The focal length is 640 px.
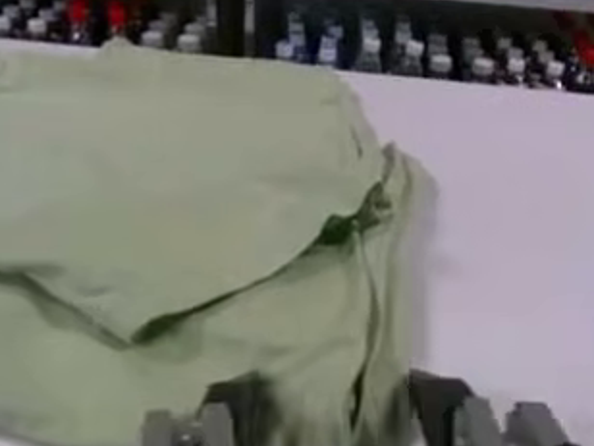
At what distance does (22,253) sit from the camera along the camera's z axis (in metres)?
0.27

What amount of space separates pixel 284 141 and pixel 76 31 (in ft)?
3.32

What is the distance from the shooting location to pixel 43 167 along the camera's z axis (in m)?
0.33

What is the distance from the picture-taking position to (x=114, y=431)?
236 millimetres

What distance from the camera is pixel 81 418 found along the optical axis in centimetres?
24.0

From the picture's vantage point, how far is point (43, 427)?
23.6 cm

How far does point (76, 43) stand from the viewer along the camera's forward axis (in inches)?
49.01

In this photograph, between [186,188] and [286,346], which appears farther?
[186,188]

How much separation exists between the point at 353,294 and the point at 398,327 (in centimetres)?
2.6

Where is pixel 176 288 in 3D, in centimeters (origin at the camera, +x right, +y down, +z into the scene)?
(-4.8, 2.7, 25.9)

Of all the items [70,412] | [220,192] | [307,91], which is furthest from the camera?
[307,91]

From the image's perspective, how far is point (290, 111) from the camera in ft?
1.32

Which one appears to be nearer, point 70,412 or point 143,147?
point 70,412

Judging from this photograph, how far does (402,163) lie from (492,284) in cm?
10.4

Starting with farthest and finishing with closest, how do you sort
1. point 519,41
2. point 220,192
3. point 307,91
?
1. point 519,41
2. point 307,91
3. point 220,192

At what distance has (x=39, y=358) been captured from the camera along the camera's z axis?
0.764ft

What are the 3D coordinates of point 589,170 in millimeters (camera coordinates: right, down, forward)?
(176, -31, 378)

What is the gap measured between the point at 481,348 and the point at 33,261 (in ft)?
0.61

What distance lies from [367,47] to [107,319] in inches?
41.24

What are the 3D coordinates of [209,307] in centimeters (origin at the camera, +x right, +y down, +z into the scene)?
(-3.5, 3.4, 25.6)

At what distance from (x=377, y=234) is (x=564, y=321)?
9.1 cm

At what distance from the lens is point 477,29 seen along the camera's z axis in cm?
138.8
